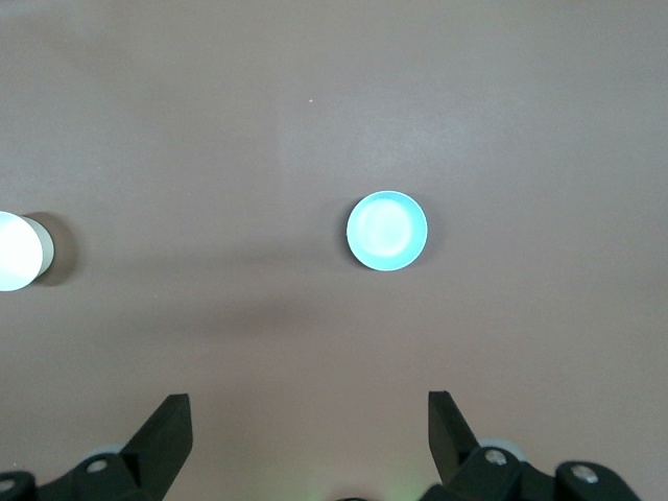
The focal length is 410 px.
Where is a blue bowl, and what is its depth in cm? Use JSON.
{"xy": [386, 231], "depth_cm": 62.7}
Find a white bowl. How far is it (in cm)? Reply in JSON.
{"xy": [19, 251], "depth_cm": 61.6}
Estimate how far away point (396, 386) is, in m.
0.688
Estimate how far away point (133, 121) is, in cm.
61.6
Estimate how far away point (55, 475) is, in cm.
71.5
